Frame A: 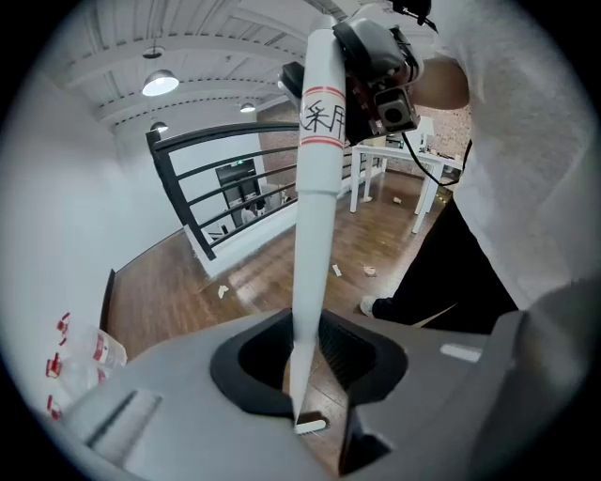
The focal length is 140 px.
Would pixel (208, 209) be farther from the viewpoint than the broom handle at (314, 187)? yes
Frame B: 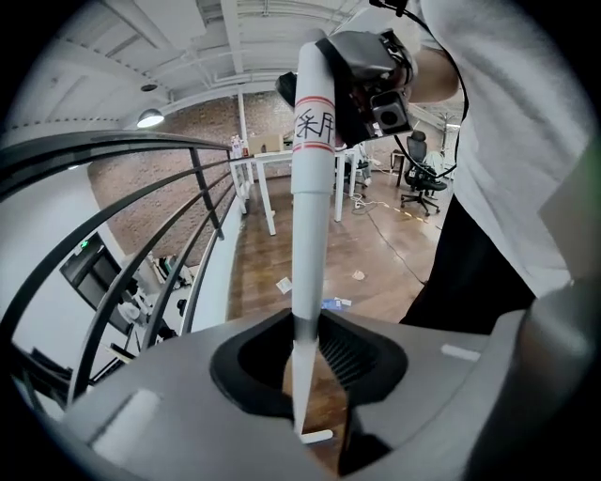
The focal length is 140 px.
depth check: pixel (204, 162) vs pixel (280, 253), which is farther pixel (204, 162)
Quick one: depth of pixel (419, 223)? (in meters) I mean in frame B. 1.48
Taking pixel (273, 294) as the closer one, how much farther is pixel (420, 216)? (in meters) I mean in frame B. 0.77
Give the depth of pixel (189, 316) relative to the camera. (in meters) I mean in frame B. 0.50
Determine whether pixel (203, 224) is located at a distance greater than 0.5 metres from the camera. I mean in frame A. yes
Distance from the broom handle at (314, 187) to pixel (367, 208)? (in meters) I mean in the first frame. 1.91
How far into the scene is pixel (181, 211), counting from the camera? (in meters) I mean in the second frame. 0.62
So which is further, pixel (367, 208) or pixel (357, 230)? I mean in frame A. pixel (367, 208)
